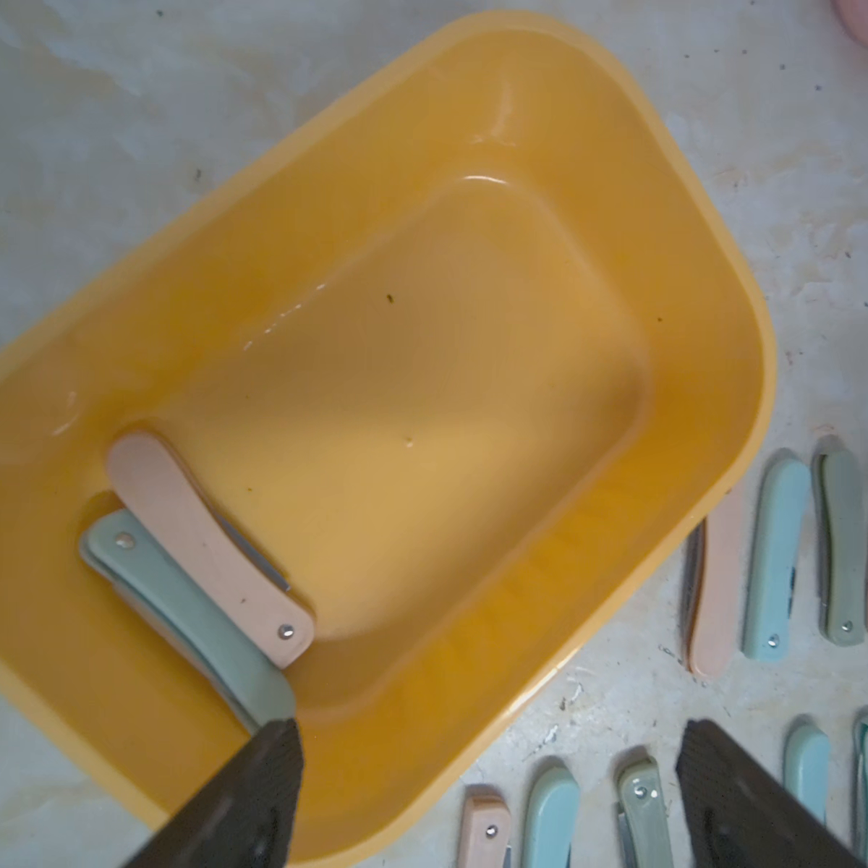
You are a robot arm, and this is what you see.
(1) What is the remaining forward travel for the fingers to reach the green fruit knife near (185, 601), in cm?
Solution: 7.2 centimetres ahead.
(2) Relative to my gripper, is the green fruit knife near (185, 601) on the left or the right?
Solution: From what I can see, left.
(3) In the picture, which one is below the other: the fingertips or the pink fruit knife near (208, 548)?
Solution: In the picture, the fingertips are below the pink fruit knife near (208, 548).
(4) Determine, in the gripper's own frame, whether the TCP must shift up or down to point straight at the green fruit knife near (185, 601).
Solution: To aim directly at the green fruit knife near (185, 601), the end effector must shift, in its own frame, down.
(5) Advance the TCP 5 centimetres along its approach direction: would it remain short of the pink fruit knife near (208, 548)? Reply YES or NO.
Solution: YES
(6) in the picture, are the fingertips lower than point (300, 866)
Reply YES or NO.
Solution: NO.
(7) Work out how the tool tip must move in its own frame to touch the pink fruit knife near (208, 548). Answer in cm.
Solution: In the end effector's frame, the offset from the fingertips to the pink fruit knife near (208, 548) is 9.7 centimetres left, 2.3 centimetres down and 8.3 centimetres forward.
